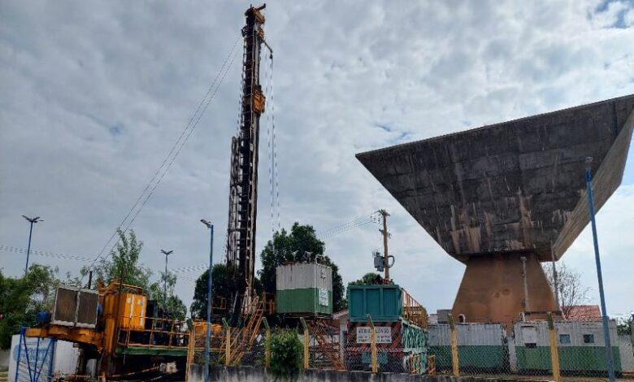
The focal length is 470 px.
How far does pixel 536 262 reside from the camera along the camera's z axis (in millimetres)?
29328

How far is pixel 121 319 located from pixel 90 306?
67.3 inches

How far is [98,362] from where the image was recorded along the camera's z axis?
2188cm

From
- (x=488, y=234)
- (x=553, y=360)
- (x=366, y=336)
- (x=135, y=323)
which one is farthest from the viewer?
(x=488, y=234)

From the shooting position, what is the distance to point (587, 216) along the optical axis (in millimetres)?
31156

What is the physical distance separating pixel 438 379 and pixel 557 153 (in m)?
16.0

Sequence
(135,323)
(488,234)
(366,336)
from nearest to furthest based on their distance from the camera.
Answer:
(366,336) < (135,323) < (488,234)

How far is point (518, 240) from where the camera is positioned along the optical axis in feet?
92.6

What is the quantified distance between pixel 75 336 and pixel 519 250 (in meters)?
24.5

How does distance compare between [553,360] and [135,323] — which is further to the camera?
[135,323]

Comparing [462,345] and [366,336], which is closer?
[366,336]

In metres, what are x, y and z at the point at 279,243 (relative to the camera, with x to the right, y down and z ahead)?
(-4.68, 6.49, 58.72)

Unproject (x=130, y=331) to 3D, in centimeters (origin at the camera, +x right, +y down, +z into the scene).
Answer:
(-838, 630, 2131)

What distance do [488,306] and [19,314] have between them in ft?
116

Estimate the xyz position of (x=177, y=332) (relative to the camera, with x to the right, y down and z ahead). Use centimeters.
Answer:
(-716, 724, 2434)

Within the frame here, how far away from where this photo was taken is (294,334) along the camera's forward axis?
1773 centimetres

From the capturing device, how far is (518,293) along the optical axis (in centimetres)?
2936

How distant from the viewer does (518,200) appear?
89.5ft

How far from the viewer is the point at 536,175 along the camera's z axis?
26453 millimetres

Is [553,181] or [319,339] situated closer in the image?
[319,339]

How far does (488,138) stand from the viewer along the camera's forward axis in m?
26.7

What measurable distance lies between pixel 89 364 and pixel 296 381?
500 inches

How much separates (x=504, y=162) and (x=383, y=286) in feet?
40.6
